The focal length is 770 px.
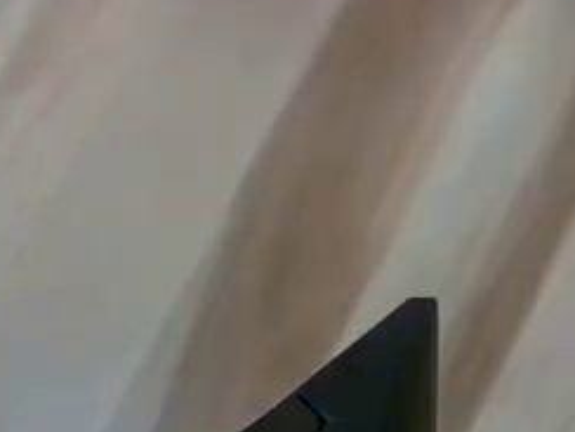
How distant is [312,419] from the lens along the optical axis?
0.072 meters

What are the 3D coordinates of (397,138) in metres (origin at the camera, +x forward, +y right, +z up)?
(0.213, 0.031, 0.022)

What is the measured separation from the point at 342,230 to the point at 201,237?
38 millimetres

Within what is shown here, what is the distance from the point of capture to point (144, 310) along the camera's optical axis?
0.706 ft

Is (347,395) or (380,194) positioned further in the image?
(380,194)

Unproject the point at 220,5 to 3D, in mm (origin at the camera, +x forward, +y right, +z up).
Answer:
(221, -17, 58)

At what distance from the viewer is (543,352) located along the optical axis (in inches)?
8.03

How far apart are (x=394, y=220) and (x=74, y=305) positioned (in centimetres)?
8.6

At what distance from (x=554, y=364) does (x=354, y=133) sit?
0.281 ft

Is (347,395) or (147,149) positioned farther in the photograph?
(147,149)

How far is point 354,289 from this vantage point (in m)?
0.211

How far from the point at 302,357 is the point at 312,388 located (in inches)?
5.26

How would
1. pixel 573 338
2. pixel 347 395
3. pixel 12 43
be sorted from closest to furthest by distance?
pixel 347 395 < pixel 573 338 < pixel 12 43

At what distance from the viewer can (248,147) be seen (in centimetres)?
21.7

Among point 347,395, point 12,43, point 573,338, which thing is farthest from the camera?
point 12,43

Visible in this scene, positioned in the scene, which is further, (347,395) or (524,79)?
(524,79)

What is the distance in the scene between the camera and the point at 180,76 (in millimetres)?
220

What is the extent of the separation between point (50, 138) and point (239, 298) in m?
0.066

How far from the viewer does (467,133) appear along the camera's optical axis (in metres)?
0.211

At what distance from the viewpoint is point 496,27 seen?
21.3cm

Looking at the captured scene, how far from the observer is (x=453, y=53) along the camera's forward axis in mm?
214

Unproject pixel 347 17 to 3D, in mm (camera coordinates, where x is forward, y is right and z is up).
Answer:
(218, 17, 56)

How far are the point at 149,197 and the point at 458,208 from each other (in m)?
0.083
